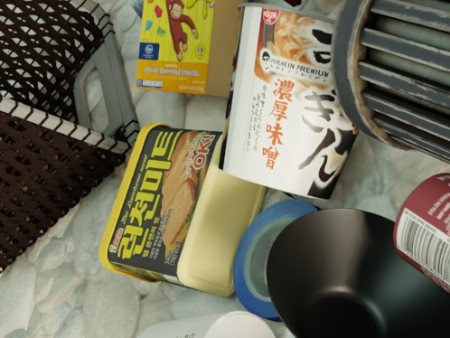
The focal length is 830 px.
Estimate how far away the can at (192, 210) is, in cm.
68.3
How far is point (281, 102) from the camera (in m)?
0.56
